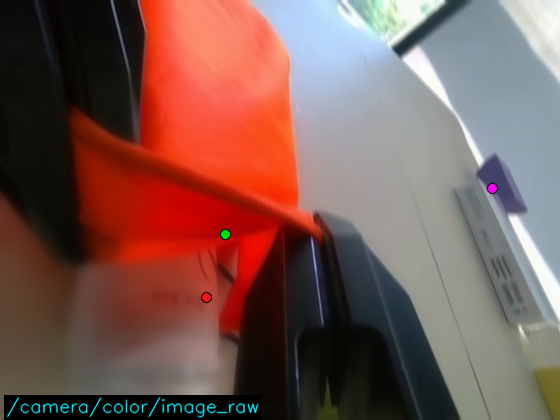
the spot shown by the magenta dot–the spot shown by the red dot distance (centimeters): 60
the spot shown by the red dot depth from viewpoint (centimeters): 12
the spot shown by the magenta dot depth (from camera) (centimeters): 57
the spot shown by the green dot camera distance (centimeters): 7
